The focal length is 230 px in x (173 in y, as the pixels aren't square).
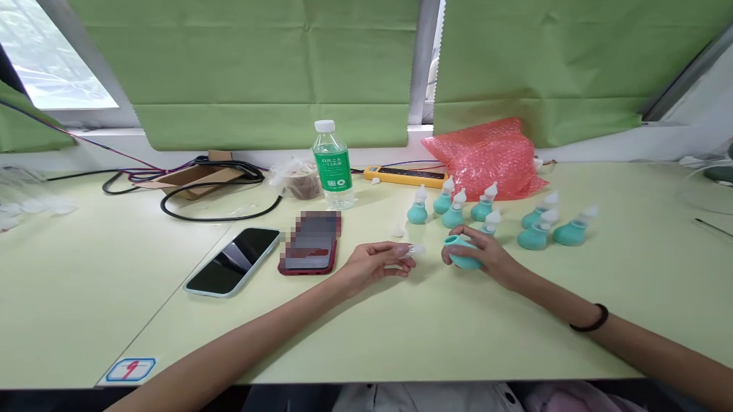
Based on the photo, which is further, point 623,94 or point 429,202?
point 623,94

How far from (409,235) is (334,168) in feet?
0.679

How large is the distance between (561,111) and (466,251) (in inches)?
24.89

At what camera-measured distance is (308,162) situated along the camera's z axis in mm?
465

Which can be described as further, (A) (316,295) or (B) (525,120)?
(B) (525,120)

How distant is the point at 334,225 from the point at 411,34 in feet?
1.851

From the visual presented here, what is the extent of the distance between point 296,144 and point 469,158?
0.449 meters

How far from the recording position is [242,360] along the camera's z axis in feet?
0.788

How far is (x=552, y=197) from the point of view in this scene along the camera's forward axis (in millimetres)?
376

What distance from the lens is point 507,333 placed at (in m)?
0.273

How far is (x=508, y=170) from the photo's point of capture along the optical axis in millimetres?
487

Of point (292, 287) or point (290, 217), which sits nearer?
point (292, 287)

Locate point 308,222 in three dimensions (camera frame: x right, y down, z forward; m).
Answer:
(-0.105, 0.039, 0.425)

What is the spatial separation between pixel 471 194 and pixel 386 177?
0.663ft

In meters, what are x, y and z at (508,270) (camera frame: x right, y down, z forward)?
(0.156, 0.093, 0.255)

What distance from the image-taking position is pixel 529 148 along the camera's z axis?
19.47 inches

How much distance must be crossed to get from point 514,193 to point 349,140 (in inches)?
16.99

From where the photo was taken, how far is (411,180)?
1.783 feet

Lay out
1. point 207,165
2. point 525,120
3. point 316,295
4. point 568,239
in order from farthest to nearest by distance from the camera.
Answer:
point 207,165 > point 525,120 > point 568,239 > point 316,295

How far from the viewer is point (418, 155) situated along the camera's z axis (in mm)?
655

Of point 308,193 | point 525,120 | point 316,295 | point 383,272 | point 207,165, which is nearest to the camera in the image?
point 316,295

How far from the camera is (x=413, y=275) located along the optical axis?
0.343 meters

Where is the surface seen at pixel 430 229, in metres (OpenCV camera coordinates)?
(0.120, 0.057, 0.432)
